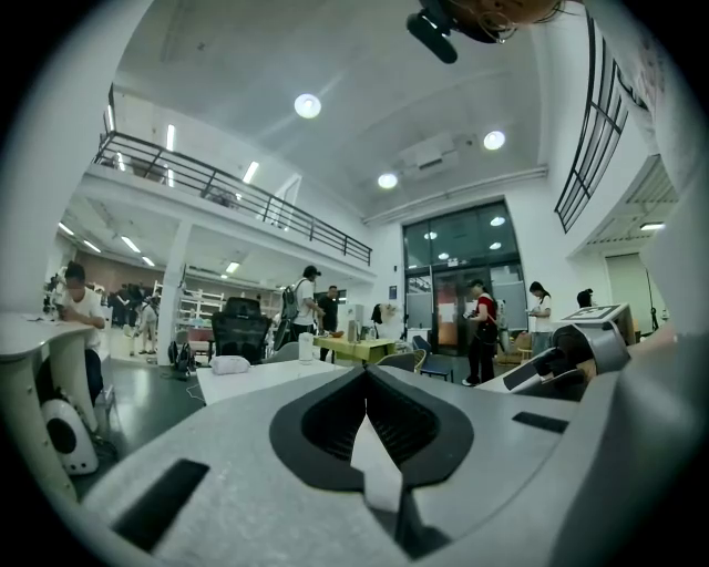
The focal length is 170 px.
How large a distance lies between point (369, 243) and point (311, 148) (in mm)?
3920

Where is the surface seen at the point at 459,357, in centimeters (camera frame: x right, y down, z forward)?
(287.0, 211.2, 420.5)

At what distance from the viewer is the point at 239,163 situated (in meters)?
4.134

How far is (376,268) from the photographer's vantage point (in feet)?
20.652

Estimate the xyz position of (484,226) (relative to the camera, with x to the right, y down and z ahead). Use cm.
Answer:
(391.9, -181.4, 440.0)

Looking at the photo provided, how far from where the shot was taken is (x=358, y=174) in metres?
4.914

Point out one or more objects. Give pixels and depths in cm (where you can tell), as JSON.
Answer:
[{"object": "table", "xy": [255, 377], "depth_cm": 62.6}, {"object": "thin white wedge", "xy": [371, 454]}]

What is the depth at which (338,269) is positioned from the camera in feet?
15.804

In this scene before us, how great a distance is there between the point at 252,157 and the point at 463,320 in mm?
8205

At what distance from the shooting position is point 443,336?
4.622 metres

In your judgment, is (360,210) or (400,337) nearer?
(400,337)

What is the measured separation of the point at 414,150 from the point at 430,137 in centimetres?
52.9

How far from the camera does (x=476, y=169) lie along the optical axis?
3.972 meters

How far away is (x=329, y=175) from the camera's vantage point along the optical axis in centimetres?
485.4

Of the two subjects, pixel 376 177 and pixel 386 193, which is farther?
pixel 386 193

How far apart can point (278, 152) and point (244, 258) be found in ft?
9.929

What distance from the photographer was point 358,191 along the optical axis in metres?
5.646
